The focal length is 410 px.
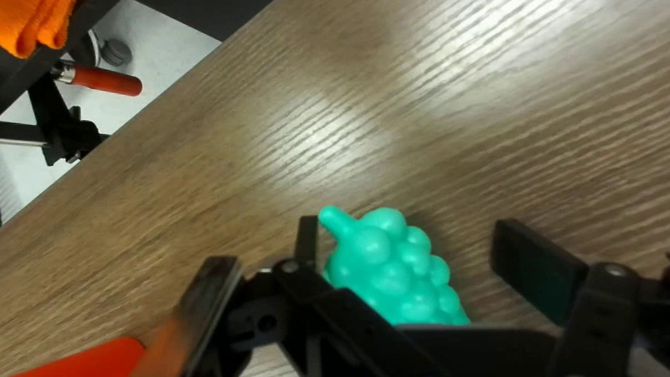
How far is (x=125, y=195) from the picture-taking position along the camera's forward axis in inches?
9.65

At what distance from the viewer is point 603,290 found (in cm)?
10.4

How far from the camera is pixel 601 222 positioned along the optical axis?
16.2cm

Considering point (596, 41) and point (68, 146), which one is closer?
point (596, 41)

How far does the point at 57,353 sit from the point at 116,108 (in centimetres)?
103.7

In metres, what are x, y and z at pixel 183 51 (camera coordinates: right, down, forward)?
(-0.389, -0.352, 1.051)

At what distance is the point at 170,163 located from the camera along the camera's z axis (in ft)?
0.770

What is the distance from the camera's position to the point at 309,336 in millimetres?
96

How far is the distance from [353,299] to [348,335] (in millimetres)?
14

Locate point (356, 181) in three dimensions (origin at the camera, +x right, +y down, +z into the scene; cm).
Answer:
(1.1, -0.3, 19.5)

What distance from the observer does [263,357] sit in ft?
0.690

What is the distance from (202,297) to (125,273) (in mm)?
172

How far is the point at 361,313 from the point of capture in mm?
91

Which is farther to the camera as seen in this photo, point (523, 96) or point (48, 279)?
point (48, 279)

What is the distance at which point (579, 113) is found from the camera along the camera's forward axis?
161 mm

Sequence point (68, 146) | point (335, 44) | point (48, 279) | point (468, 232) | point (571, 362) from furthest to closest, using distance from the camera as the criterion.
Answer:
point (68, 146)
point (48, 279)
point (335, 44)
point (468, 232)
point (571, 362)

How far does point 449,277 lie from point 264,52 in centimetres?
14.6

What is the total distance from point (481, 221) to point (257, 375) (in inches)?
5.46

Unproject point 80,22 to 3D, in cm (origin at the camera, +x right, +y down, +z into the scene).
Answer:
(-16.2, -10.6, 26.1)

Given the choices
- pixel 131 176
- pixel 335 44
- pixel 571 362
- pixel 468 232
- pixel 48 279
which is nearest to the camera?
pixel 571 362

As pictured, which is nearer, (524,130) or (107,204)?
(524,130)

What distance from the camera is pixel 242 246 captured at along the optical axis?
0.724 ft

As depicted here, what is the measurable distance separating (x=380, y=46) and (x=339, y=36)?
22 millimetres
